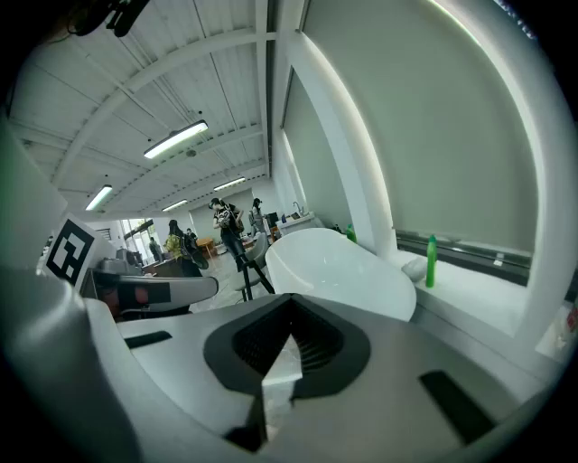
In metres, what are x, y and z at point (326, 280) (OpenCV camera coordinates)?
(0.333, 0.469, 1.188)

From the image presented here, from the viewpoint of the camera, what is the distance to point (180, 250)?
2166mm

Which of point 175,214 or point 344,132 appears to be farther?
point 175,214

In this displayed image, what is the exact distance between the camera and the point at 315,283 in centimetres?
121.6

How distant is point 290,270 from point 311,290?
263mm

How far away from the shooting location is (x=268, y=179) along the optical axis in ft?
13.536

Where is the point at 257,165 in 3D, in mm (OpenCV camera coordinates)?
(-965, -1931, 3791)

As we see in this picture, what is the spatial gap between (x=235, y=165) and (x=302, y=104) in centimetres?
292.0

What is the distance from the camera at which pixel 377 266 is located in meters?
0.646

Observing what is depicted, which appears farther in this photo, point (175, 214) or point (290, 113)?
point (175, 214)

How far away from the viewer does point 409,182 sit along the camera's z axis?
1.746 ft

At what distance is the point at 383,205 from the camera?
733 millimetres

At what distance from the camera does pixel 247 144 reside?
9.033 ft

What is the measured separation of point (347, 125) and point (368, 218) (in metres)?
0.578

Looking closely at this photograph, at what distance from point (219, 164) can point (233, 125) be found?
138.0 cm

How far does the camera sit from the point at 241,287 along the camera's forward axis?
3.804ft

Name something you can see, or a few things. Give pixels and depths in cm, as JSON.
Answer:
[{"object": "tub", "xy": [334, 262], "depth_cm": 117.9}]

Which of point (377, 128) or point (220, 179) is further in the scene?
point (220, 179)
